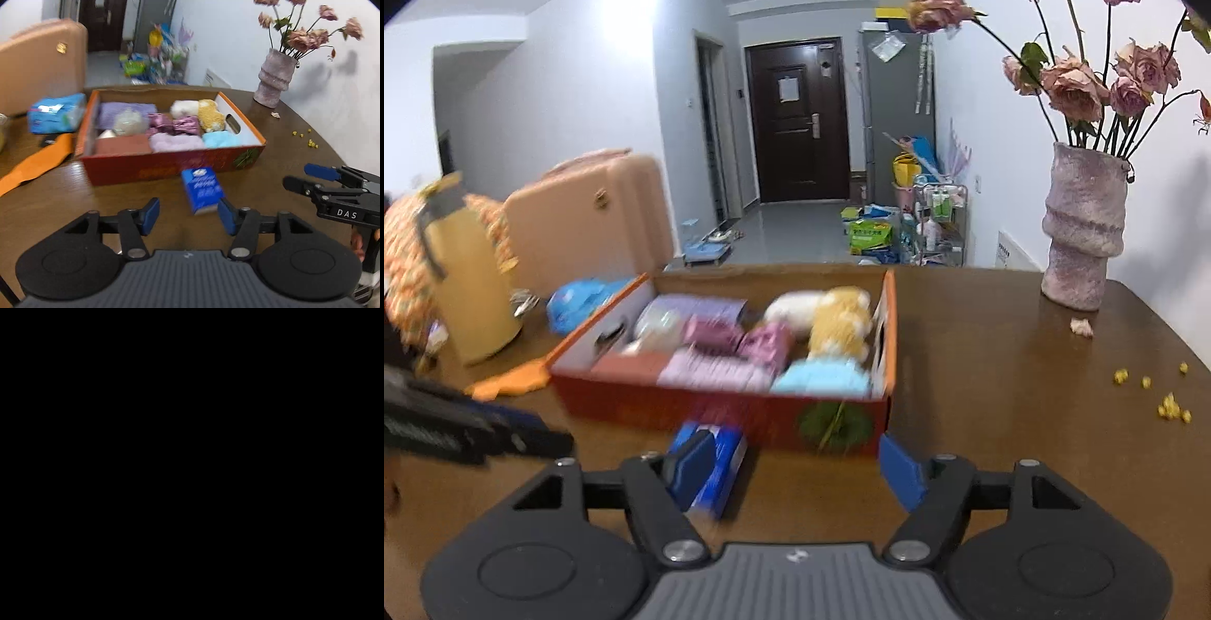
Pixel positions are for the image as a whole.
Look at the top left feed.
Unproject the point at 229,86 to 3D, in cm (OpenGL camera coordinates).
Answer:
(29.0, 52.0, -118.3)

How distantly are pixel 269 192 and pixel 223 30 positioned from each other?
136.5 centimetres

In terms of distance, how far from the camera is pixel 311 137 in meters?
0.56

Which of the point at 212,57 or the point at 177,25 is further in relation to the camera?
the point at 177,25

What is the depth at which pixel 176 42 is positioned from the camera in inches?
79.55

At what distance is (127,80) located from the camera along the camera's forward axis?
226.2cm

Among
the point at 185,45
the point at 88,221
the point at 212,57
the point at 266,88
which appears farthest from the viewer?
the point at 185,45

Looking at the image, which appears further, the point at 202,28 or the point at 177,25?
the point at 177,25

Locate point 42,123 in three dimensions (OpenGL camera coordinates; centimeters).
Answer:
(-32.3, 7.6, -28.6)

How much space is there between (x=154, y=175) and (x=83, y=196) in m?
0.12

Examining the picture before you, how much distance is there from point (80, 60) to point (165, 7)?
2.61 m

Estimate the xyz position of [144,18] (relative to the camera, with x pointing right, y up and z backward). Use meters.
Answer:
(-0.683, 2.105, -1.998)

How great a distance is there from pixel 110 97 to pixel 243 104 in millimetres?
446

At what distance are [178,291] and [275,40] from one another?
107.2 centimetres

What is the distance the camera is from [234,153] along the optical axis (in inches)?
11.59

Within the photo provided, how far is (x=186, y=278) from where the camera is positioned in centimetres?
4.7

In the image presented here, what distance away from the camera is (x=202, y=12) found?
1.35 metres

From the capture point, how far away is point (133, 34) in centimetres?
331.7

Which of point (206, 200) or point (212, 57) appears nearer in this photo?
point (206, 200)

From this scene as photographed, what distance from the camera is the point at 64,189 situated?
232 millimetres

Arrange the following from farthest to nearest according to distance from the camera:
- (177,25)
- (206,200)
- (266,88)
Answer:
(177,25) → (266,88) → (206,200)

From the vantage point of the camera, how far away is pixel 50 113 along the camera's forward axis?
0.930 ft

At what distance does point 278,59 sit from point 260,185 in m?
0.47
